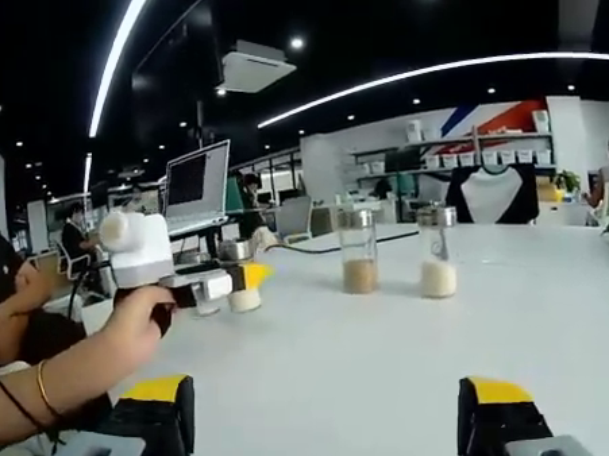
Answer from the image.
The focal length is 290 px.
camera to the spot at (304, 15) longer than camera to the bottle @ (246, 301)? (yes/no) Yes.
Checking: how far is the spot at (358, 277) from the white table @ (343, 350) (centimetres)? ~16.3cm.
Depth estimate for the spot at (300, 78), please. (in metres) ~4.115m.
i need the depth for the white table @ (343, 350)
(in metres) ~0.260m.
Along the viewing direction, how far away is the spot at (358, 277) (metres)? ~0.410m.
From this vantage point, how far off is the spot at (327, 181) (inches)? ~232.5in.
